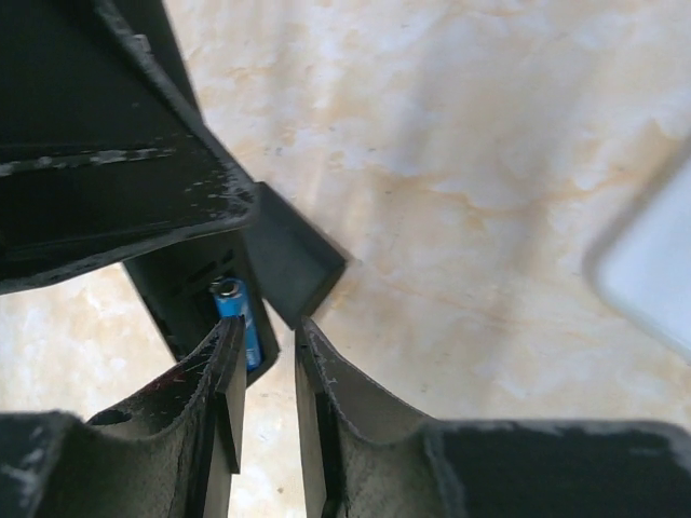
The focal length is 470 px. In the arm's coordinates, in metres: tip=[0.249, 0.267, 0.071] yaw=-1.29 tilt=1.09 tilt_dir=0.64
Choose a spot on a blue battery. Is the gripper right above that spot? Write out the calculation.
Blue battery: at (230, 291)
Spot straight below the gripper: (347, 323)
Error right in the image ≈ -0.014 m
Error up in the image ≈ 0.011 m
Image right, in the arm's axes = (cos(yaw), sin(yaw)) = (cos(-1.29), sin(-1.29)) = (0.277, -0.961)
Image up, in the arm's axes = (-sin(yaw), cos(yaw)) = (0.961, 0.277)
Move = error right · image right + error up · image up = -0.014 · (0.277, -0.961) + 0.011 · (0.961, 0.277) = (0.007, 0.017) m
Target = tip + move = (0.249, 0.267) + (0.007, 0.017) = (0.256, 0.284) m
Length of the move = √(0.007² + 0.017²) = 0.018 m
Lined up (within 0.02 m)? 0.018 < 0.02, so yes
